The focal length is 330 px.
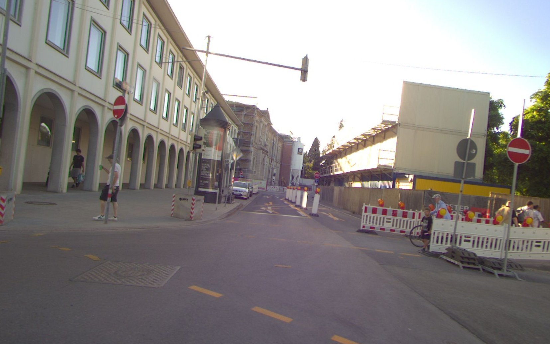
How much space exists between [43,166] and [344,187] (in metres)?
21.9

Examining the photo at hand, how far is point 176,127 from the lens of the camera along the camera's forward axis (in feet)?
95.1

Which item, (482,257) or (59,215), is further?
(482,257)

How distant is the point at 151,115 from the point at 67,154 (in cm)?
962

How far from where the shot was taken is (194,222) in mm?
10511

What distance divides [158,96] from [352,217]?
1582 centimetres

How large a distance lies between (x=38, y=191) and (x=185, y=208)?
6.58 m

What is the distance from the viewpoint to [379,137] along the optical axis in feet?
80.6

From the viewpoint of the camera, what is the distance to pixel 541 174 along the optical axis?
20.8 m

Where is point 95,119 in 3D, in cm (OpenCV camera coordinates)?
(-849, -238, 1614)

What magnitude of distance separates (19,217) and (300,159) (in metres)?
70.5

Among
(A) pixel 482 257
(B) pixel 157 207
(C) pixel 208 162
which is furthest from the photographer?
(C) pixel 208 162

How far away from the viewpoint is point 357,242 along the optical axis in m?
9.67

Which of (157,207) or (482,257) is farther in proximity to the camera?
(157,207)

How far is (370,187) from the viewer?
72.3 ft

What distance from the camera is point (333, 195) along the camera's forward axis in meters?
34.6

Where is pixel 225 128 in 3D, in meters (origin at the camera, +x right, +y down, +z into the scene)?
(-2.70, -2.30, 18.33)

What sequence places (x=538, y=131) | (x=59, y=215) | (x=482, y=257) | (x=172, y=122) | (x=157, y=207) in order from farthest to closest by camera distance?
(x=172, y=122) → (x=538, y=131) → (x=157, y=207) → (x=482, y=257) → (x=59, y=215)

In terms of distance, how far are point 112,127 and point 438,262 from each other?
21833 millimetres

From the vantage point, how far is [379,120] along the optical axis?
2498cm

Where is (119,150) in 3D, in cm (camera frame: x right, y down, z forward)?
(-869, -113, 1896)

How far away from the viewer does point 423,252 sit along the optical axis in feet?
29.9

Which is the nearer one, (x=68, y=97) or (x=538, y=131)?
(x=68, y=97)
